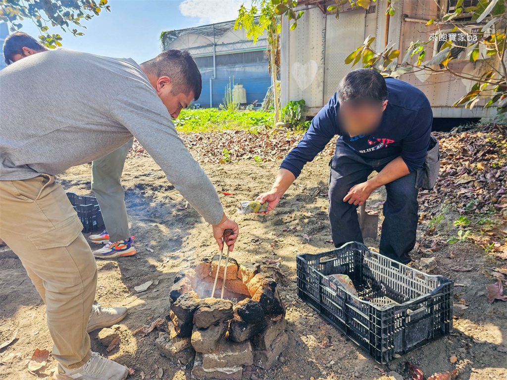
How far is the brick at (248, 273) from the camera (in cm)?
265.2
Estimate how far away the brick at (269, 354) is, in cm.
225.6
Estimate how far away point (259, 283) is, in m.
2.441
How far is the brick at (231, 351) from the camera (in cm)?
216.8
